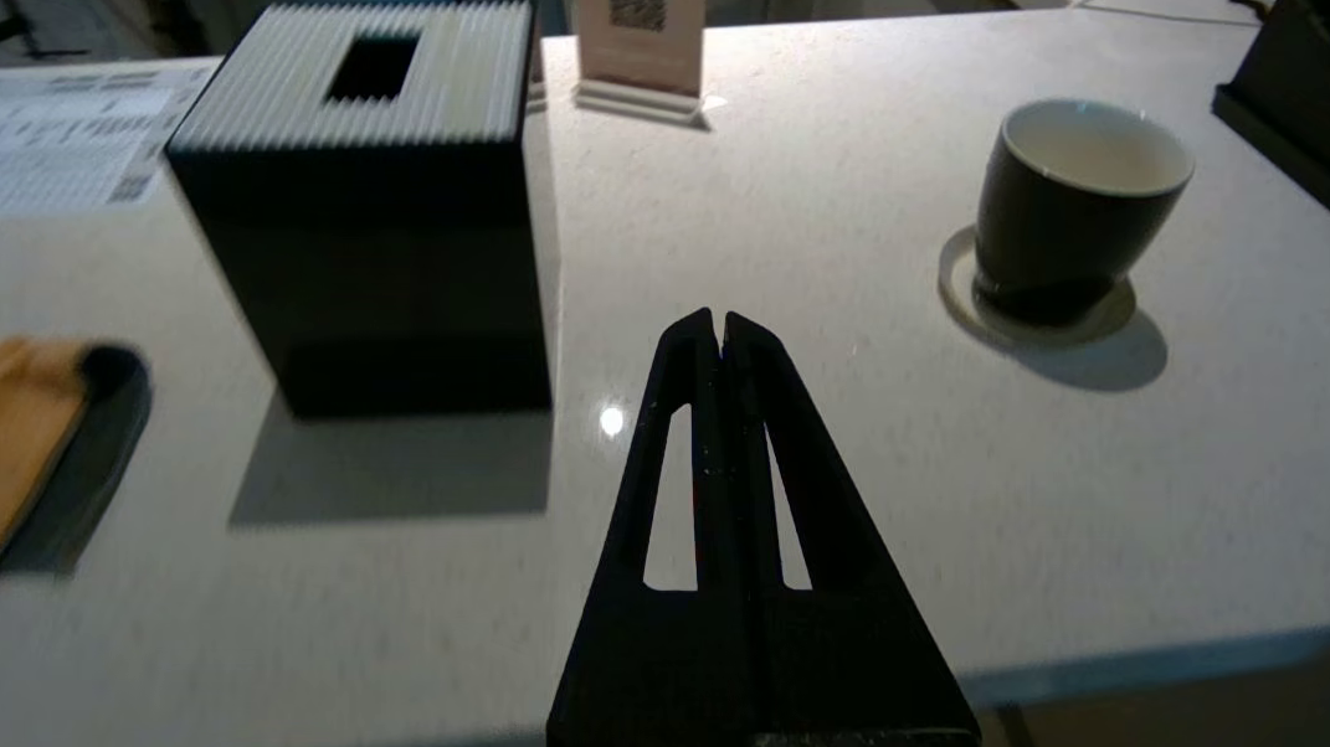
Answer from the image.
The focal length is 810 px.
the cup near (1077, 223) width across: 0.086 m
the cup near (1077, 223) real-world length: 0.120 m
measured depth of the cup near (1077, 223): 0.387 m
